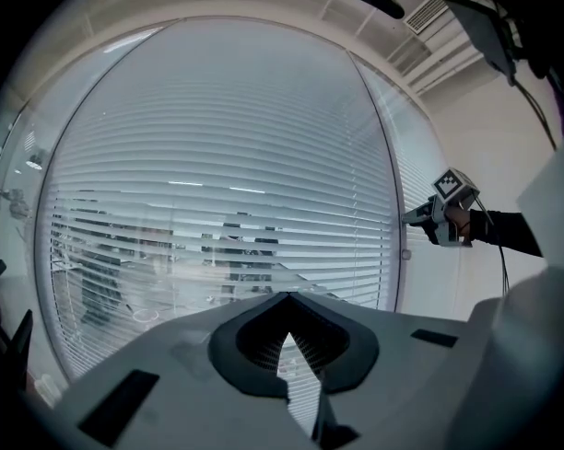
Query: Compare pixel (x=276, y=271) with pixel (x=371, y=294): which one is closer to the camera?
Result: pixel (x=276, y=271)
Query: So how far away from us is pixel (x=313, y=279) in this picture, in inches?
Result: 9.6
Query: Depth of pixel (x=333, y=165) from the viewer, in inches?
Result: 11.3
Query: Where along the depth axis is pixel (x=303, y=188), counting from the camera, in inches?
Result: 10.2
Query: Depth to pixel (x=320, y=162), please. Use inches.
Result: 10.9
